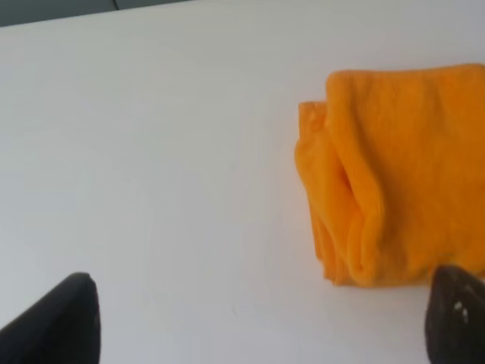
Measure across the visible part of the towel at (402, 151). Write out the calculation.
Actual span ≈ 17.3 cm
Edge pixels: (398, 71), (409, 284)
Span in pixels = √((409 - 398)² + (284 - 71)²) = 213 px
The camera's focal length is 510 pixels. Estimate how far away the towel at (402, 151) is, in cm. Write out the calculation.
Distance from the camera = focal length × actual span / span in pixels = 510 × 17.3 / 213 = 41.4 cm
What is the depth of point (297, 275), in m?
0.430
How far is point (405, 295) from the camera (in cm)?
42.6
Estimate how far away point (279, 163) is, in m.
0.461
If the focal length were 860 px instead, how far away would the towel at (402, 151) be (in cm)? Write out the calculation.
Distance from the camera = focal length × actual span / span in pixels = 860 × 17.3 / 213 = 69.8 cm
